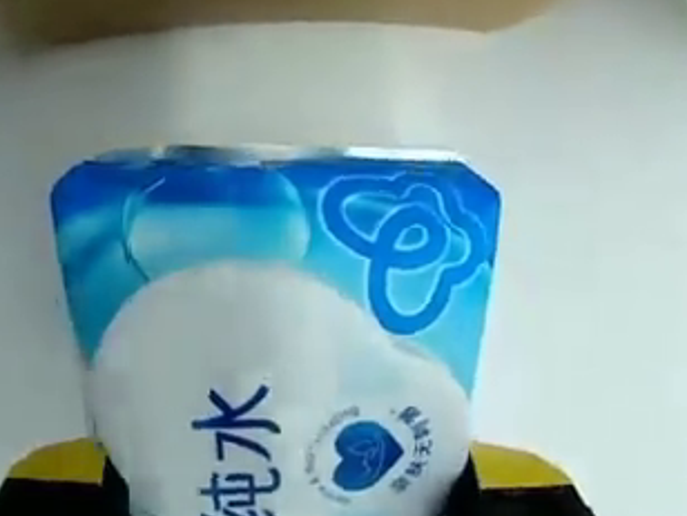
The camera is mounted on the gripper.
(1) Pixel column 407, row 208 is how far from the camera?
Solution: It's roughly 0.075 m from the lens.
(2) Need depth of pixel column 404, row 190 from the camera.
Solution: Approximately 0.075 m.
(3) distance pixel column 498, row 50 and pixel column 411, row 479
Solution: Just about 0.143 m.
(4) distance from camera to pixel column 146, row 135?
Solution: Estimated at 0.132 m.
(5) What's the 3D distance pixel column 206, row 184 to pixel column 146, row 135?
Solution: Around 0.082 m, point to point.
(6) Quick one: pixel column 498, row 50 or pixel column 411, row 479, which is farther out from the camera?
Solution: I think pixel column 498, row 50.
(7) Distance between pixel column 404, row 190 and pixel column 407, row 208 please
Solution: Approximately 0.003 m.
